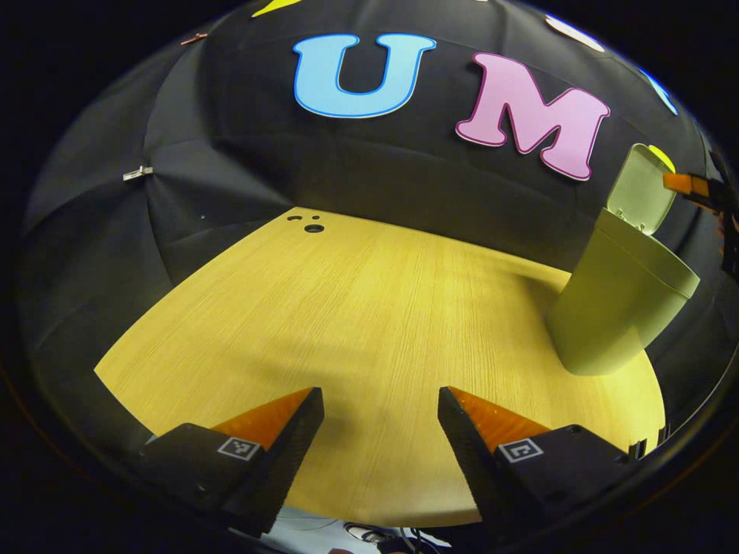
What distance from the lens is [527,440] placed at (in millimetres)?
63

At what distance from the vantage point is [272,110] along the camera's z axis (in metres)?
0.454

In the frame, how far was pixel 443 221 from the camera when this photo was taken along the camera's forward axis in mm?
628

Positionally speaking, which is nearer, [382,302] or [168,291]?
[382,302]

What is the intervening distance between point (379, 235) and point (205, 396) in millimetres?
563

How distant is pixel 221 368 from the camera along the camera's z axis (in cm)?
25.4

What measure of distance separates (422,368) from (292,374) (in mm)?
171

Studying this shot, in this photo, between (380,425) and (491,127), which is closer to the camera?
(380,425)

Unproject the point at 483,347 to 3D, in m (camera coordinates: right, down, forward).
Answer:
(0.185, 0.129, 0.354)

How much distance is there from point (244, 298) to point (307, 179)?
0.422 m

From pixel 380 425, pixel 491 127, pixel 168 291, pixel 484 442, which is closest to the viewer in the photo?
pixel 484 442

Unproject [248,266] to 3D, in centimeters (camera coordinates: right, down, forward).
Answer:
(-24.3, -2.5, 45.2)

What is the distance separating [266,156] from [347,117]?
0.258 m

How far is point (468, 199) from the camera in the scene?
21.98 inches

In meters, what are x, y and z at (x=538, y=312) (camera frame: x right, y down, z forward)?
(0.373, 0.088, 0.448)

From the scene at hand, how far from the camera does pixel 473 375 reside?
0.994 feet

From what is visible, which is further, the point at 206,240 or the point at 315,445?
the point at 206,240

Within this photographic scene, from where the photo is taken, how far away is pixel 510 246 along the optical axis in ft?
2.023

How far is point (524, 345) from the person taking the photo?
360mm

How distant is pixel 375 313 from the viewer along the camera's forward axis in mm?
393

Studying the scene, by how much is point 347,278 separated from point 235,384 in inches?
11.57

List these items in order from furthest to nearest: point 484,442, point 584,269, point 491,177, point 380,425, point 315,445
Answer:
point 491,177, point 584,269, point 380,425, point 315,445, point 484,442
